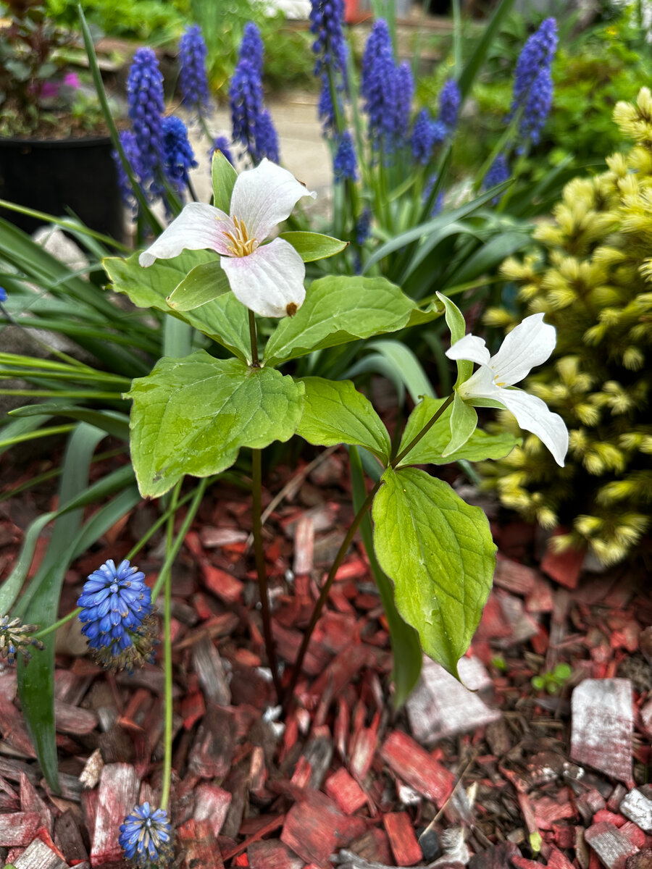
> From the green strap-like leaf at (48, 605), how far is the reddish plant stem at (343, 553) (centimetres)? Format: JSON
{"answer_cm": 13.5}
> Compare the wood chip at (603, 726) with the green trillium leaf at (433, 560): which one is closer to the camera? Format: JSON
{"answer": "green trillium leaf"}
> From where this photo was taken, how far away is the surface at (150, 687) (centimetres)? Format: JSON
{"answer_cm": 41.8}
